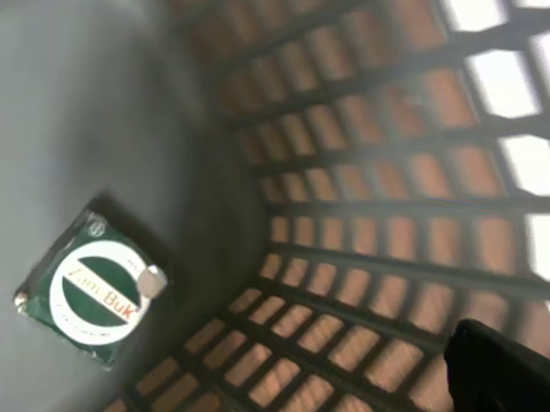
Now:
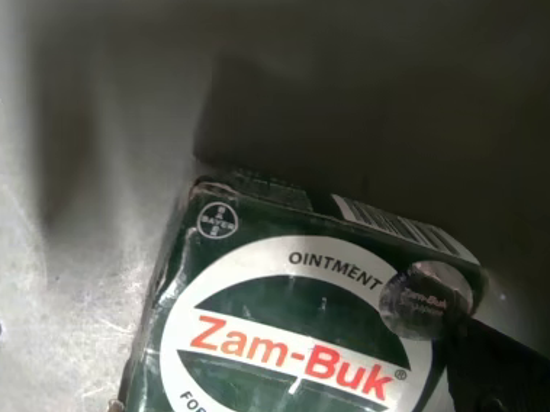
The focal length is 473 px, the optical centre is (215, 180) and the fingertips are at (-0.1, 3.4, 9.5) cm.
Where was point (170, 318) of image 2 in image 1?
[64, 260]
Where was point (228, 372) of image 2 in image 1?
[76, 292]
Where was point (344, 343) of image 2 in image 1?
[121, 292]
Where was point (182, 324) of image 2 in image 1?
[68, 264]
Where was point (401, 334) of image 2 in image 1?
[141, 293]
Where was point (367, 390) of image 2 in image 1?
[123, 314]
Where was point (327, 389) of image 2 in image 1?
[108, 310]
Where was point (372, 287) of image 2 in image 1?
[136, 272]
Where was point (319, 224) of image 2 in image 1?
[128, 242]
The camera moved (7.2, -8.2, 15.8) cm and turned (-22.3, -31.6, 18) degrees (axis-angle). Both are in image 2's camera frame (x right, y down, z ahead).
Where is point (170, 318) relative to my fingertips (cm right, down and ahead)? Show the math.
In image 1: (64, 260)
Lens distortion: small
Corrected for the turn = (64, 260) rotated by (22.3, 31.6, -18) degrees = (333, 72)
Shift in y = 72 - 318 = -246 px
Pixels from centre = 72 - 180 = -108 px
Depth = (focal length · move down - pixels from centre · move ahead) / shift = (473 · (-8.2) - (-108) · 15.8) / (-246) = (-3878.6 - (-1706.4)) / (-246) = -2172.2 / (-246) = 8.8 cm
Right of the camera = (x - centre x) · depth / focal length = (170 - 215) · 8.8 / 473 = -0.8 cm
Down from the camera = (y - centre y) · depth / focal length = (318 - 180) · 8.8 / 473 = 2.6 cm
From the fingertips = (right, down, depth) - fingertips = (-0.8, 2.6, 8.8) - (-0.1, 3.4, 9.5) = (-0.7, -0.8, -0.7) cm
Between the fingers? maybe
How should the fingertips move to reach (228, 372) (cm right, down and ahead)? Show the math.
In image 1: (76, 292)
Lens distortion: small
Corrected for the turn = (76, 292) rotated by (22.3, 31.6, -18) degrees = (354, 98)
Shift in y = 98 - 372 = -274 px
Pixels from centre = 98 - 180 = -82 px
Depth = (focal length · move down - pixels from centre · move ahead) / shift = (473 · (-8.2) - (-82) · 15.8) / (-274) = (-3878.6 - (-1295.6)) / (-274) = -2583 / (-274) = 9.4 cm
Right of the camera = (x - centre x) · depth / focal length = (228 - 215) · 9.4 / 473 = 0.3 cm
Down from the camera = (y - centre y) · depth / focal length = (372 - 180) · 9.4 / 473 = 3.8 cm
From the fingertips = (right, down, depth) - fingertips = (0.3, 3.8, 9.4) - (-0.1, 3.4, 9.5) = (0.4, 0.4, -0.1) cm
Between the fingers? yes
